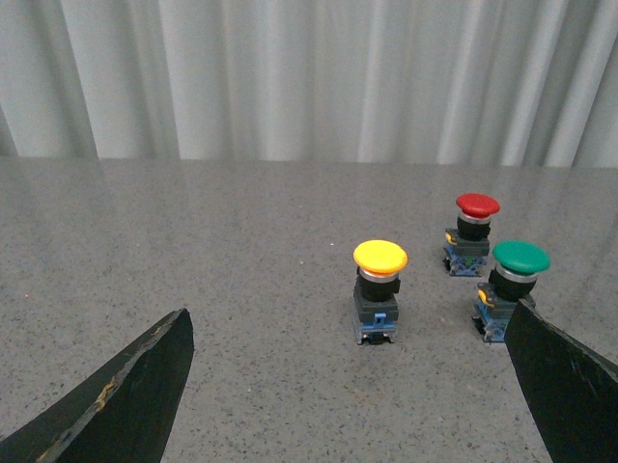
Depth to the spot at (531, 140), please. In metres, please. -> 0.678 m
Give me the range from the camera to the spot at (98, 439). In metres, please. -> 0.062 m
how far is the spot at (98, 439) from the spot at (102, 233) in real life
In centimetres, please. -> 43.8 cm
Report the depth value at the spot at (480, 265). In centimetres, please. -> 37.6 cm
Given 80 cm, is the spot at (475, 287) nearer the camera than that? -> Yes
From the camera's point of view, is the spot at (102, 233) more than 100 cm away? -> No
